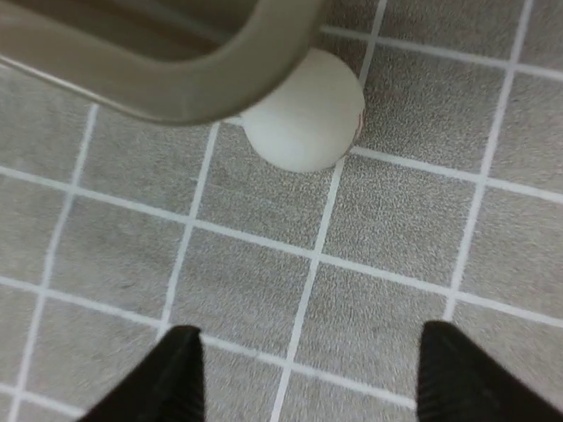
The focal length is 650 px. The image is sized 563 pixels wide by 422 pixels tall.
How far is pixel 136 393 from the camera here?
0.297ft

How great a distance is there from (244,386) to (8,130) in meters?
0.13

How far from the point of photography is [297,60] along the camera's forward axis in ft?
0.46

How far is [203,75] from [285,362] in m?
0.12

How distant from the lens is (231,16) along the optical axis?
0.775 feet

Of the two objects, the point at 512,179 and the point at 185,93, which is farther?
the point at 512,179

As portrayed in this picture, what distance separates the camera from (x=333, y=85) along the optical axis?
203 mm

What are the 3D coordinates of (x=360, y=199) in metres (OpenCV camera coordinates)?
(0.028, -0.004, 0.226)

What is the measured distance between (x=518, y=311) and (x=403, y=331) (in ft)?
0.13

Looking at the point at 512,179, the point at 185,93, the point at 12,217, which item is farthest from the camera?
the point at 12,217

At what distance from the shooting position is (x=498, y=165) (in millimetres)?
218

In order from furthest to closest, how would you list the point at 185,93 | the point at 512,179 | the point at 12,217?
the point at 12,217
the point at 512,179
the point at 185,93

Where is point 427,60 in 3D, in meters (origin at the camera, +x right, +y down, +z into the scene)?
(0.051, -0.053, 0.225)

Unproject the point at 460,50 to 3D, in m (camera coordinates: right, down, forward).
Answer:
(0.062, -0.055, 0.223)

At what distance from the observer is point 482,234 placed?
0.22m

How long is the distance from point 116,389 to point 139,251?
0.492ft

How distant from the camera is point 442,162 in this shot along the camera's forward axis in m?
0.22

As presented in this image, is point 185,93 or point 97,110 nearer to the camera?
point 185,93

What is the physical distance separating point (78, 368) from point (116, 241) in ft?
0.16

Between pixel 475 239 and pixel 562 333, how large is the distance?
0.04 metres

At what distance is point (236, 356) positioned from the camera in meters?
0.23

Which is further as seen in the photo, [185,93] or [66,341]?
[66,341]

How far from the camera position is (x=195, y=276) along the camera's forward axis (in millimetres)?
235
